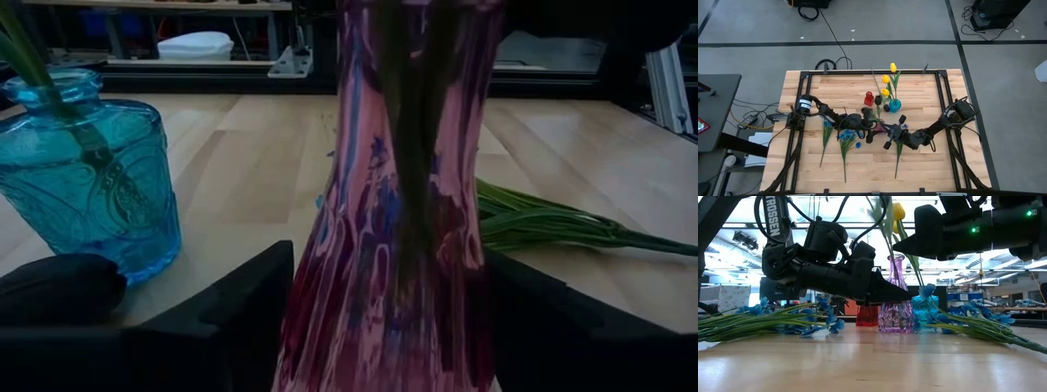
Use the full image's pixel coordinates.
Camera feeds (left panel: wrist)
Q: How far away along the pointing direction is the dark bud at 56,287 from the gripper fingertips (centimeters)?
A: 2.3 centimeters
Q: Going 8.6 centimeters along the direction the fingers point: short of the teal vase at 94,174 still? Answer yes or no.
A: no
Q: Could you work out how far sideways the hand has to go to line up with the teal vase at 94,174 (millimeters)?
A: left: 119 millimeters
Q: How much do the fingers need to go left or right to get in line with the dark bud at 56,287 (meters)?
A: left: 0.129 meters
